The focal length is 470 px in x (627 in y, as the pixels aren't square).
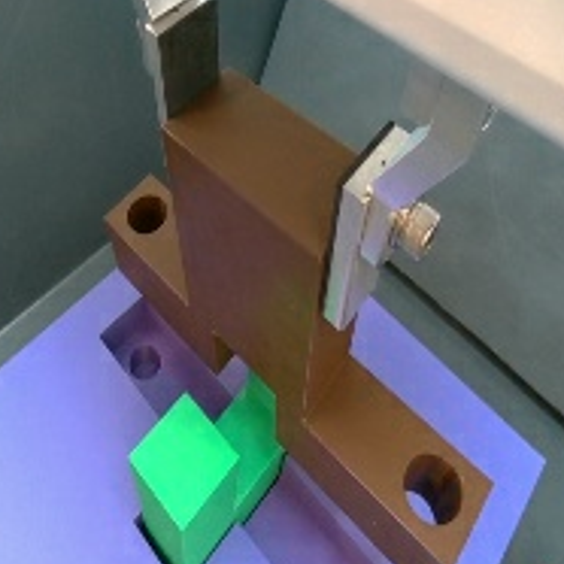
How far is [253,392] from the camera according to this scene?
0.778ft

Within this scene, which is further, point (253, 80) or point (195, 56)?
point (253, 80)

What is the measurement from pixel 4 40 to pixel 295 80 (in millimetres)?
228

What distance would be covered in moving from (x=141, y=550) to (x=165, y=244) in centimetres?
10.6

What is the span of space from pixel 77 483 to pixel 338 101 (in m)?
0.294

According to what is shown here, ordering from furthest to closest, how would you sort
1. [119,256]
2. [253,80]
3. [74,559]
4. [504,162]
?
[253,80]
[504,162]
[119,256]
[74,559]

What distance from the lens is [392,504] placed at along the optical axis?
0.538 feet

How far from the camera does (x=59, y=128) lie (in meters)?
0.303

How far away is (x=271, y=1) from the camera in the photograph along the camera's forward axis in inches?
16.44

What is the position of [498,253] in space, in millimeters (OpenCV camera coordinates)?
(151, -15, 347)

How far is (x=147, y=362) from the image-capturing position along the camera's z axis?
286mm

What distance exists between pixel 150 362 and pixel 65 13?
17.0 cm

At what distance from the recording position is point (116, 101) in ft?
1.083

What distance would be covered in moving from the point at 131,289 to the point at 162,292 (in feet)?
0.218

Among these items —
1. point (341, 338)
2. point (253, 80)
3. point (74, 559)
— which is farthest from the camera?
point (253, 80)

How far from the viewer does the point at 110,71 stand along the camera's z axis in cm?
31.9

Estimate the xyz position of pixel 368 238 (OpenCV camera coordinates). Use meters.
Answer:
(0.020, -0.007, 0.112)

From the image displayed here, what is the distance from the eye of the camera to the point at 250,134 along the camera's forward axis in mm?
143

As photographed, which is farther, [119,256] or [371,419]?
[119,256]

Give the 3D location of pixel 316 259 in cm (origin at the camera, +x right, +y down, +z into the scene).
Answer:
(0.9, -0.4, 12.1)

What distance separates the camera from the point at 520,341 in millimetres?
340

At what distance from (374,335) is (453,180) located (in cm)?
13.1

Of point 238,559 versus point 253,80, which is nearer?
point 238,559
